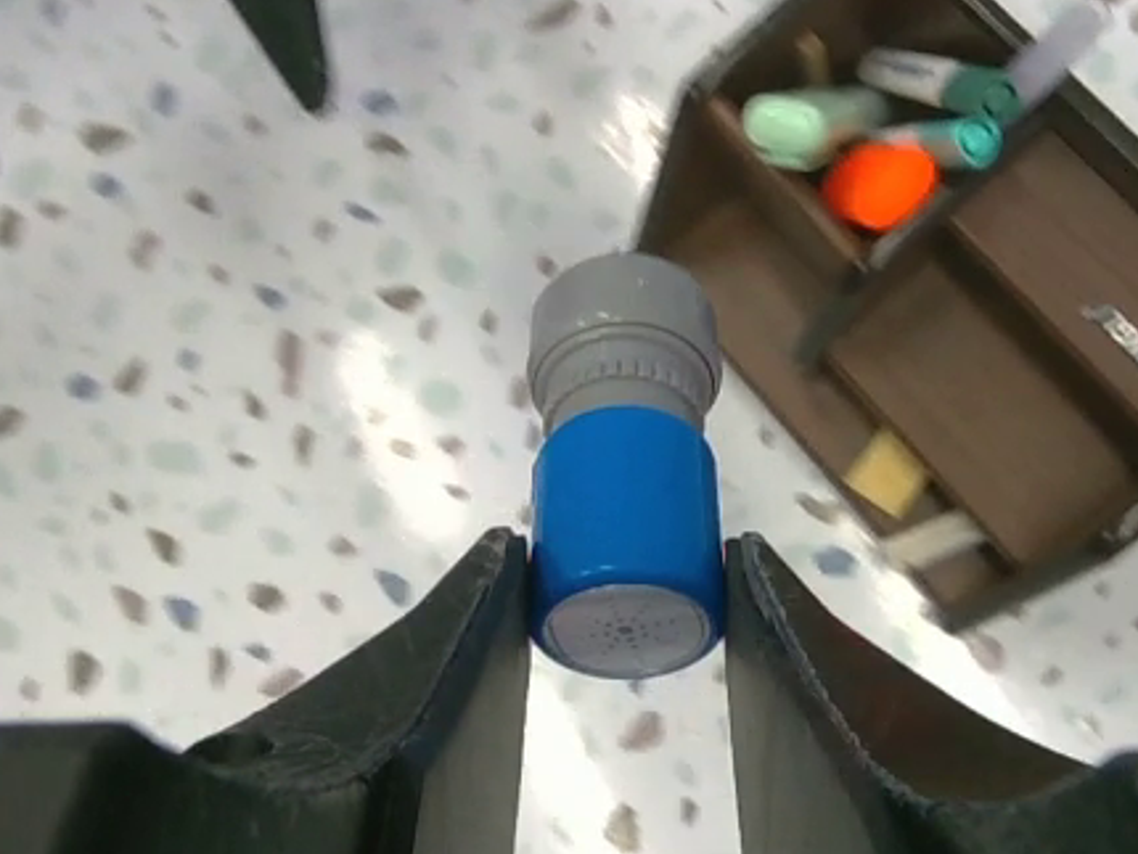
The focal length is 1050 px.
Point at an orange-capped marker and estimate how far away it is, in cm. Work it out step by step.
Location: (877, 189)
Edges: (846, 220), (920, 145)
Size in the image = sqrt((920 - 846)^2 + (220 - 145)^2) = 105 px
Actual size ≈ 2.9 cm
Depth = focal length * actual size / size in the image = 1050 * 2.9 / 105 = 29.0 cm
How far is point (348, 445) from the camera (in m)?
0.466
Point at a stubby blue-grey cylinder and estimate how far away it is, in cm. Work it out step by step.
Location: (625, 360)
Edges: (624, 255), (629, 678)
Size in the image = sqrt((629 - 624)^2 + (678 - 255)^2) = 423 px
Actual size ≈ 6.6 cm
Depth = focal length * actual size / size in the image = 1050 * 6.6 / 423 = 16.4 cm
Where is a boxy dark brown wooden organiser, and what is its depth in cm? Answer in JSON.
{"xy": [943, 334], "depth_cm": 33.7}
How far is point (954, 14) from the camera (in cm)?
30.0
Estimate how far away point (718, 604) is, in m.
0.135
